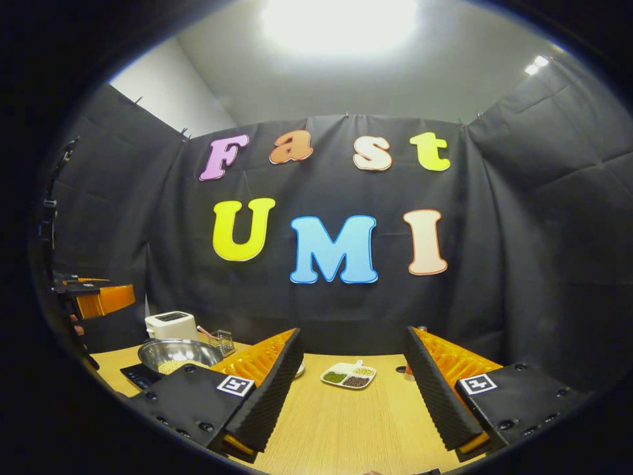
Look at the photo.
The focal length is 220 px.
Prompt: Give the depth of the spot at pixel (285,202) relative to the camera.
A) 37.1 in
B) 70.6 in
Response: A

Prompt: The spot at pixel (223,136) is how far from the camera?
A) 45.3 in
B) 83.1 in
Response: A

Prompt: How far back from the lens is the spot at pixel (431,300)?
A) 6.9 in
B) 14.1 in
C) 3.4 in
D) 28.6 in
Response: D

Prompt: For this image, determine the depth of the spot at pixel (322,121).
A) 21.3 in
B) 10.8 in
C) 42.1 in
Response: C

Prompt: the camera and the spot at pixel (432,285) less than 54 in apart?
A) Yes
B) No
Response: A

